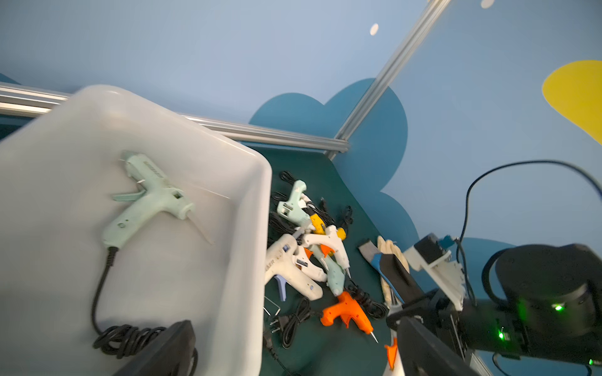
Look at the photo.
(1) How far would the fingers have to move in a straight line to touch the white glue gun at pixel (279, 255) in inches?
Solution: ~12.2 in.
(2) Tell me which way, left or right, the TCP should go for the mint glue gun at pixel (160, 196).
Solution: Left.
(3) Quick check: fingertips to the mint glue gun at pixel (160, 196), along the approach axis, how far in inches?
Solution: ~10.1 in.
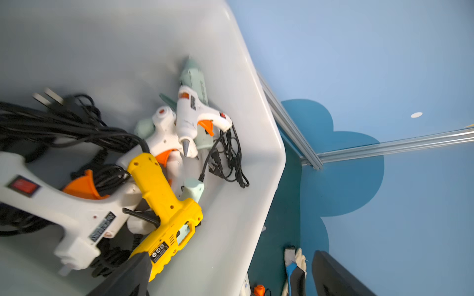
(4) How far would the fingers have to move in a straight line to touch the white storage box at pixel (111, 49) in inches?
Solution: ~8.5 in.
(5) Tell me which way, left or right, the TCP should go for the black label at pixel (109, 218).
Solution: Left.
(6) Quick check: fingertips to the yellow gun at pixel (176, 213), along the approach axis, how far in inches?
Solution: ~3.5 in.
